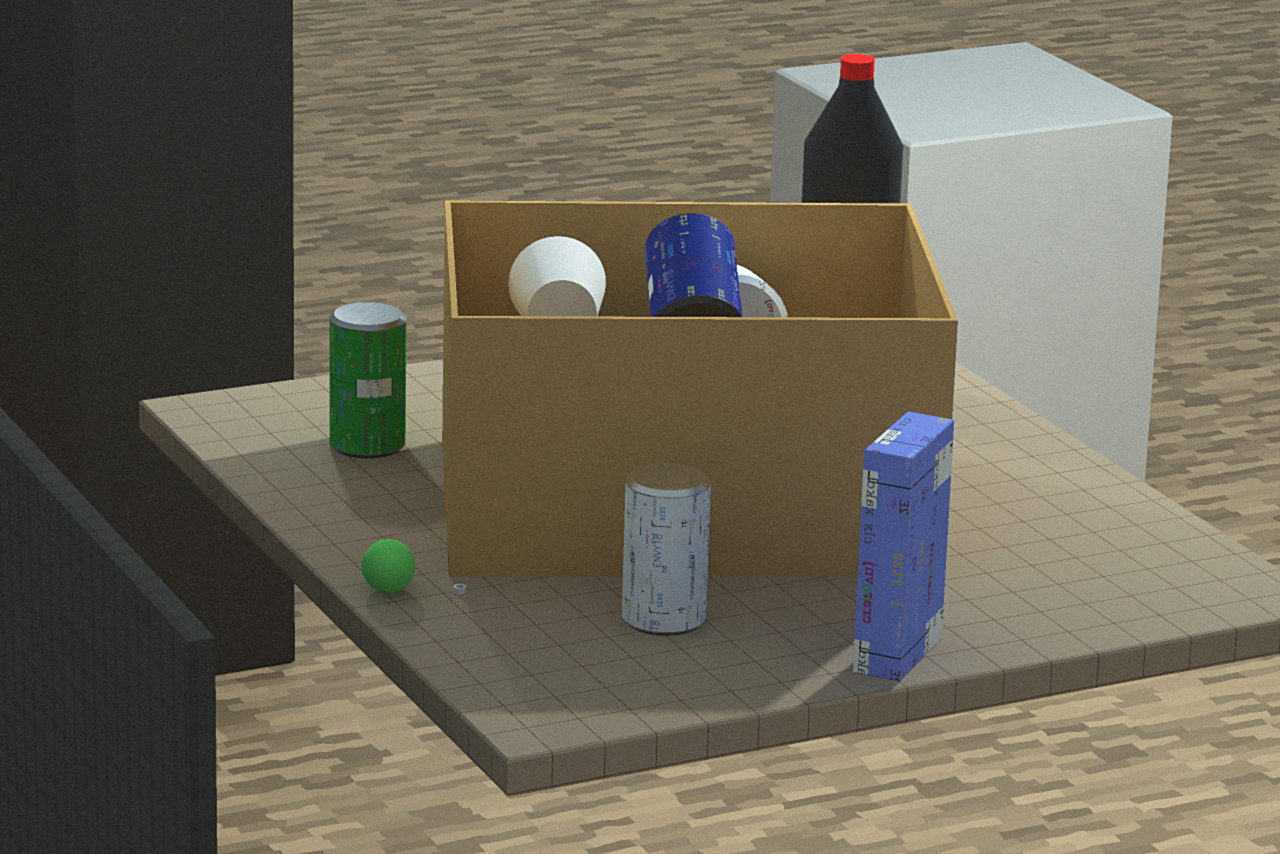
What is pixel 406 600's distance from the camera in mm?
3298

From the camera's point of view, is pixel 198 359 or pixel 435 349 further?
pixel 435 349

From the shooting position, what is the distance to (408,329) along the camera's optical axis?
20.250ft

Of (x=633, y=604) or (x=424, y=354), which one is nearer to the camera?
(x=633, y=604)

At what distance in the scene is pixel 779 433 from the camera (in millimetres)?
3320

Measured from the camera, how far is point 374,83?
7377 millimetres

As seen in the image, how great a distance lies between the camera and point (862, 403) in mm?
3315

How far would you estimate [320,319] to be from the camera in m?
6.203

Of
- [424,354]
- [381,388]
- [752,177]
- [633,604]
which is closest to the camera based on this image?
[633,604]

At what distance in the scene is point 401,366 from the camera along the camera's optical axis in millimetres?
3568

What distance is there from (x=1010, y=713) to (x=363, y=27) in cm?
311.4

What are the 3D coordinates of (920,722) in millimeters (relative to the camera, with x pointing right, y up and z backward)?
(332, -350, -4929)

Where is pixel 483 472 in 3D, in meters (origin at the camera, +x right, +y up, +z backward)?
(-0.125, -0.036, -3.316)

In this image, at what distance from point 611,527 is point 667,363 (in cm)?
14.6

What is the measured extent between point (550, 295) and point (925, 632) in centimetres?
44.7

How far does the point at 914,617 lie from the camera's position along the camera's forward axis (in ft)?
10.444

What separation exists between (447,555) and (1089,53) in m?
4.484
